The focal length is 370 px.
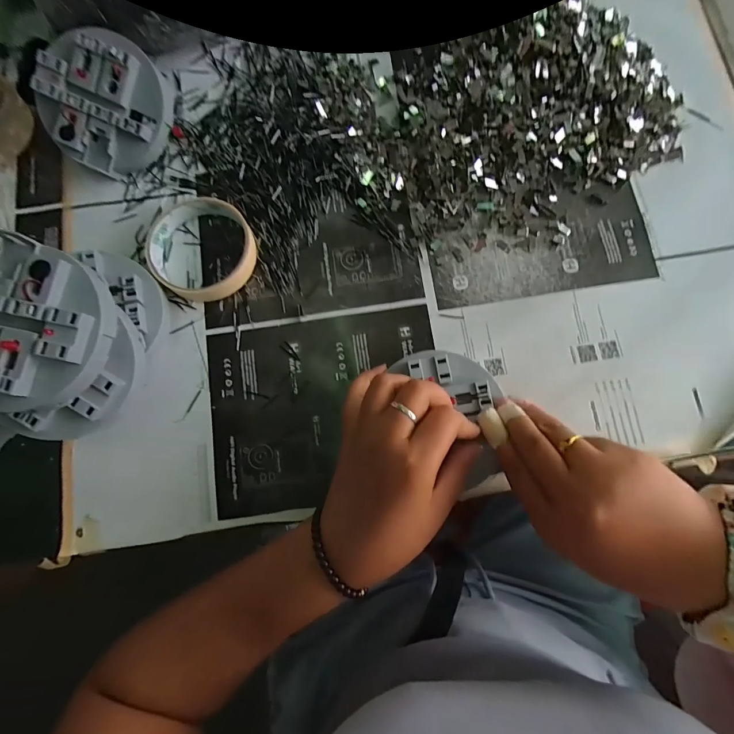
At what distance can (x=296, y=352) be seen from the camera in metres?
0.298

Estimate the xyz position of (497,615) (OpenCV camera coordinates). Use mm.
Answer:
(119, 227, 339)

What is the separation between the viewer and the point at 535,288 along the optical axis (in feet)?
0.991

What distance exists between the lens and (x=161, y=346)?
0.282m

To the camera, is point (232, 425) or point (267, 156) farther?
point (267, 156)

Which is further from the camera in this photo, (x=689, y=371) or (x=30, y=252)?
(x=689, y=371)

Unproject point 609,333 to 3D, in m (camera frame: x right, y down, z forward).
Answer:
(0.192, -0.027, 0.294)

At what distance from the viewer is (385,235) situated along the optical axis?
0.314 m

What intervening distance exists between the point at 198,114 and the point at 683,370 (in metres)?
0.461

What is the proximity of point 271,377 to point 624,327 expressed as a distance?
0.283m

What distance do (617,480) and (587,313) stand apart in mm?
154

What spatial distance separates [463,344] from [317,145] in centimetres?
21.1

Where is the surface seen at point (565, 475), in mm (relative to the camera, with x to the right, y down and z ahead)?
(110, 60, 205)

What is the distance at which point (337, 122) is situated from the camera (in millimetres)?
324

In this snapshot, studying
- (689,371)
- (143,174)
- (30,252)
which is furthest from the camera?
(143,174)

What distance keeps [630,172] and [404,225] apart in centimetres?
19.9

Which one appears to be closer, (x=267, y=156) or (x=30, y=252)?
(x=30, y=252)

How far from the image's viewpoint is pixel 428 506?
0.713 ft

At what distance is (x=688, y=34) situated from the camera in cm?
33.7

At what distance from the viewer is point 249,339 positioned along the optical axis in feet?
0.989

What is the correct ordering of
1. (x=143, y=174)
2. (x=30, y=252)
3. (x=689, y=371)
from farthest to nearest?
(x=143, y=174), (x=689, y=371), (x=30, y=252)

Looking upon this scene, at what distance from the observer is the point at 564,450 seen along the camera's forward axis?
0.215 m

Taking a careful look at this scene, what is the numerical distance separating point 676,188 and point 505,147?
14.8 centimetres
